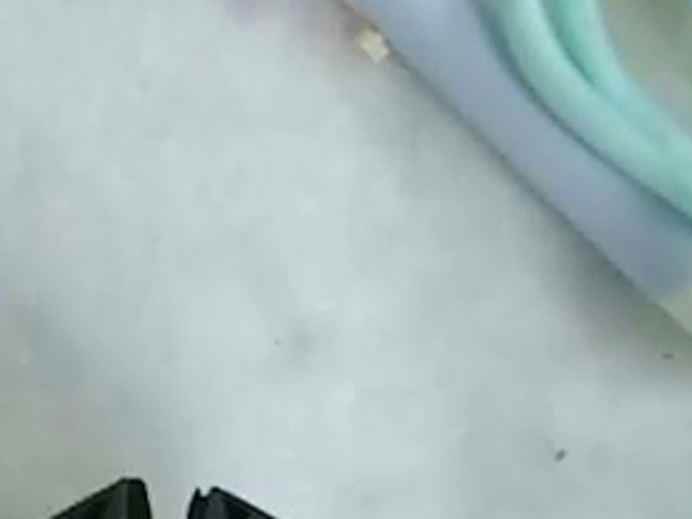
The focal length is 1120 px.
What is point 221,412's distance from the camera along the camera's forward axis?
0.14 m

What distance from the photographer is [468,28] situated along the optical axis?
148mm

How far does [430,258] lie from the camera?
15.1cm

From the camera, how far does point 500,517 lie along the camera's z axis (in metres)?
0.15

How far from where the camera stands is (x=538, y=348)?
152 mm

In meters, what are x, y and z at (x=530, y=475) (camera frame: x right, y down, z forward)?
(0.024, 0.028, 0.149)

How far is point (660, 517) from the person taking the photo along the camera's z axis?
151 millimetres

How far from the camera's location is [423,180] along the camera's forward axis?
0.502 ft

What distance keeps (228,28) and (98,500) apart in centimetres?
6.6

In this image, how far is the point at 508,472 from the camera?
5.84 inches

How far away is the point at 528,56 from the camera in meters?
0.14

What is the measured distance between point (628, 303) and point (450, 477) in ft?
0.11

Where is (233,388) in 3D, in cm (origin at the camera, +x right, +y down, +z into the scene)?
(-1.4, 1.6, 14.3)

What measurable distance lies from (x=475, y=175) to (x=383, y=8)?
0.03 metres

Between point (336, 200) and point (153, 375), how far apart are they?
33 millimetres

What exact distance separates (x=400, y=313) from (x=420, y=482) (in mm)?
22

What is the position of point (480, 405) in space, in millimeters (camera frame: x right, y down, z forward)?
(18, 19, 149)

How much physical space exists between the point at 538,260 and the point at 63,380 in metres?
0.07
